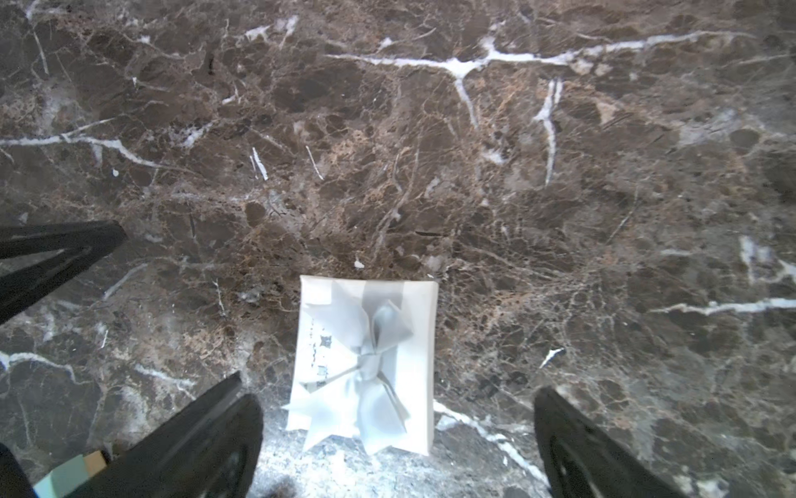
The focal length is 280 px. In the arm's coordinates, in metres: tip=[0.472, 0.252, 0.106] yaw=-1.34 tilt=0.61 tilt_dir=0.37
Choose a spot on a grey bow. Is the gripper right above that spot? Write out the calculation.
Grey bow: at (365, 362)
Spot straight below the gripper: (407, 365)
Gap right in the image ≈ -0.022 m
Gap up in the image ≈ 0.001 m
Image right, in the arm's axes = (cos(yaw), sin(yaw)) = (cos(-1.34), sin(-1.34)) = (0.229, -0.973)
Image up, in the arm's axes = (-sin(yaw), cos(yaw)) = (0.973, 0.229)
Move = gap right · image right + gap up · image up = -0.022 · (0.229, -0.973) + 0.001 · (0.973, 0.229) = (-0.004, 0.022) m
New position = tip + move = (0.472, 0.252) + (-0.004, 0.022) = (0.468, 0.274) m
Length of the move = √((-0.004)² + 0.022²) = 0.022 m
Lined up (within 0.02 m)? 0.022 ≥ 0.02, so no
